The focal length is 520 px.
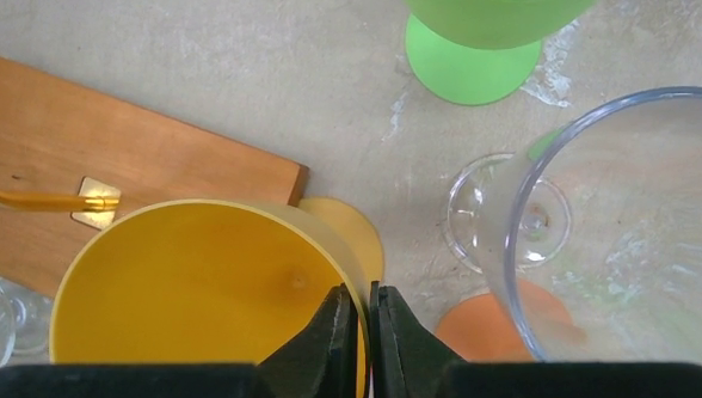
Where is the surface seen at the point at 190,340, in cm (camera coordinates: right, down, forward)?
(-5.1, 4.5, 16.7)

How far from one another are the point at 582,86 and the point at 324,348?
0.241 m

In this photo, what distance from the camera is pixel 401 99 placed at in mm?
291

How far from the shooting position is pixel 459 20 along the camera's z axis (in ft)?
0.494

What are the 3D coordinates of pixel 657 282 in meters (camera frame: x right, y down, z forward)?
(0.163, 0.044, 0.268)

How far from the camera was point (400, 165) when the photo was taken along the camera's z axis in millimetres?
291

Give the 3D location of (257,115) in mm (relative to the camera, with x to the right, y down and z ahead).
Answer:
(-54, -49, 304)

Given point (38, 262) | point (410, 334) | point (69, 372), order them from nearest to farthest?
point (69, 372), point (410, 334), point (38, 262)

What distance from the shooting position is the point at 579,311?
10.68 inches

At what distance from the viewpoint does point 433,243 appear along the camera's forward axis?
288 millimetres

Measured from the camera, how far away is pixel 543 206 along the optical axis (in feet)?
0.905

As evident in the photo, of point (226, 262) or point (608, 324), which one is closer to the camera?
point (226, 262)

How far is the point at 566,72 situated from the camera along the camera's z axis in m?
0.276

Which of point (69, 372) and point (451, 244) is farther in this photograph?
point (451, 244)

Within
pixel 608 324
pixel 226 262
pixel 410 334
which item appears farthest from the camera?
pixel 608 324

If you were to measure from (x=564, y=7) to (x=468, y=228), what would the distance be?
0.167m

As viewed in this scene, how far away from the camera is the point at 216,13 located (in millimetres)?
309

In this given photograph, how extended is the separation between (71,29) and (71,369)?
13.69 inches

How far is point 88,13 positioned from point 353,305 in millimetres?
292

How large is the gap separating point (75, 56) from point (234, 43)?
0.102 meters

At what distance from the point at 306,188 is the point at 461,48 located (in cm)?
11.7

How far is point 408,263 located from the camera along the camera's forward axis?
29.0cm

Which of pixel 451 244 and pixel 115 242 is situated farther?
pixel 451 244
